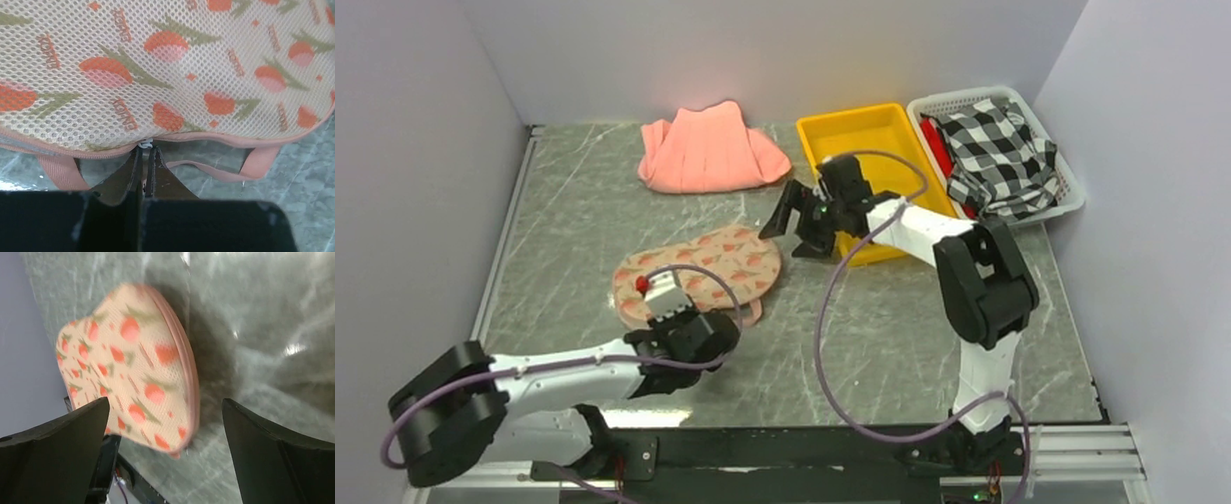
**Question:** Is the spot at pixel (84,97) or the pink strap near (56,172) the nearer one?
[A] the pink strap near (56,172) [B] the spot at pixel (84,97)
**Answer:** [B] the spot at pixel (84,97)

**Question:** Find the distance between the spot at pixel (102,177) and the camera.
[A] 0.109 m [B] 0.067 m [C] 0.178 m
**Answer:** [C] 0.178 m

**Question:** I'm trying to tell which is farther from the camera, the spot at pixel (106,92) or the spot at pixel (216,126).
[A] the spot at pixel (216,126) [B] the spot at pixel (106,92)
**Answer:** [A] the spot at pixel (216,126)

